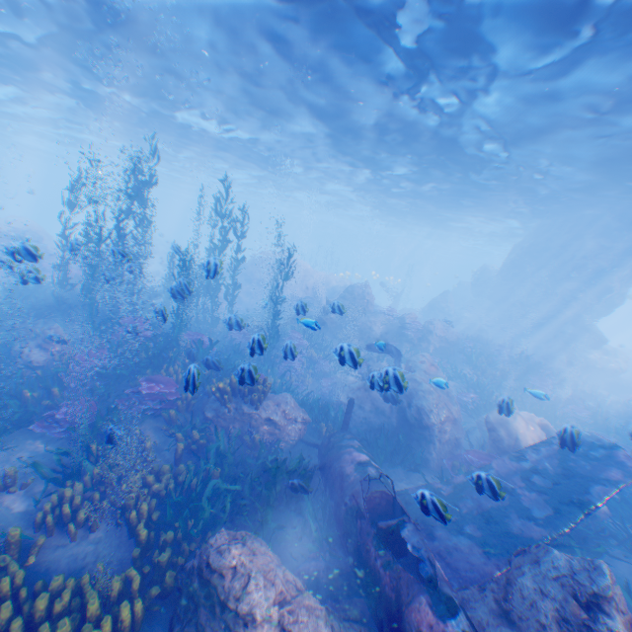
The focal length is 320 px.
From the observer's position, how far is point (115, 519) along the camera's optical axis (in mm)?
6168

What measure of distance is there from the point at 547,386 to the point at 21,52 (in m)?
32.8

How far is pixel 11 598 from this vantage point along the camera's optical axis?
13.4ft

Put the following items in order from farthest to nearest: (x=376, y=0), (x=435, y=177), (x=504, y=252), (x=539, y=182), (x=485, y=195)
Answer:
(x=504, y=252)
(x=485, y=195)
(x=435, y=177)
(x=539, y=182)
(x=376, y=0)

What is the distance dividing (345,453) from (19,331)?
14.1 metres

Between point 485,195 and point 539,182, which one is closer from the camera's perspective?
point 539,182

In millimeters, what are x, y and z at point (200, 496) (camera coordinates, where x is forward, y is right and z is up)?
(6648, -2420, -3792)

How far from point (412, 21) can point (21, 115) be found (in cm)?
3543

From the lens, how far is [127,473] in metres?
6.88

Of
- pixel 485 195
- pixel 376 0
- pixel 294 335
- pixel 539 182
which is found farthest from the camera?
pixel 485 195

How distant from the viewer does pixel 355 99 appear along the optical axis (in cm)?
1383

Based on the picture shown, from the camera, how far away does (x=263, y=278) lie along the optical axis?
28922mm

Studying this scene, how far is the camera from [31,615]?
4.18 metres

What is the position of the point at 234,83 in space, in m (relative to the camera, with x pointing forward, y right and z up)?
(14.59, -3.76, 10.74)

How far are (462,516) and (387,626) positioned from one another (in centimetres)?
362

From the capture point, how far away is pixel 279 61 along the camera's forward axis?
480 inches

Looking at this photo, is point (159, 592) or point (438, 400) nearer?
point (159, 592)

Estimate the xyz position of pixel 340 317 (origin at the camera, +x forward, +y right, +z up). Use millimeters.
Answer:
(21453, 1643, -101)

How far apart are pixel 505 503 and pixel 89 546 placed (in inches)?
332

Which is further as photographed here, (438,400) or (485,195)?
(485,195)

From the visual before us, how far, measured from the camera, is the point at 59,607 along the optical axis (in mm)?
4227

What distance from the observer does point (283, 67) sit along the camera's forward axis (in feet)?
41.1

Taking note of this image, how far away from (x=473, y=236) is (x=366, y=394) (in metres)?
38.9
